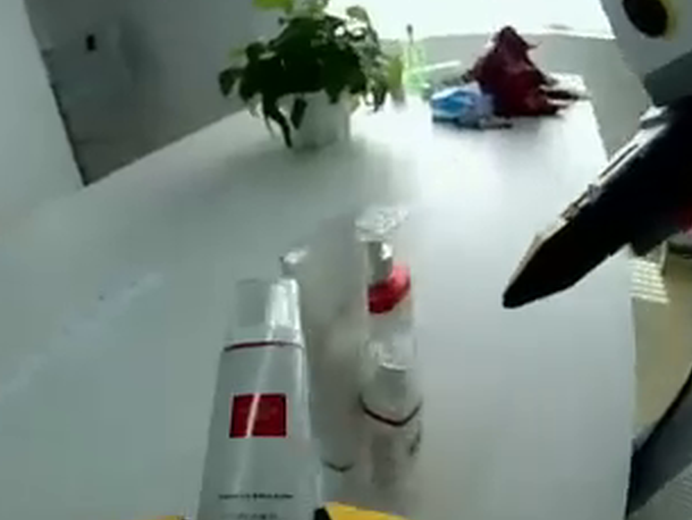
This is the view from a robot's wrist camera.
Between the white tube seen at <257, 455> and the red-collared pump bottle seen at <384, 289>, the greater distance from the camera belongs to the red-collared pump bottle.
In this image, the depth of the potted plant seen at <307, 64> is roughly 93.5 centimetres.
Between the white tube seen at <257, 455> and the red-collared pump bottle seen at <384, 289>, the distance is 17.8 centimetres.
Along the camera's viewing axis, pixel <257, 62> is 96.7 centimetres out.
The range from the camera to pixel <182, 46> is 274.8 centimetres.
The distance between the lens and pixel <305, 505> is 9.9 centimetres.
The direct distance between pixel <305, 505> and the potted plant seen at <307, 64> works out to 95.4 centimetres.
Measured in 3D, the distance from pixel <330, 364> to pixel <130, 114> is 348.1 centimetres.
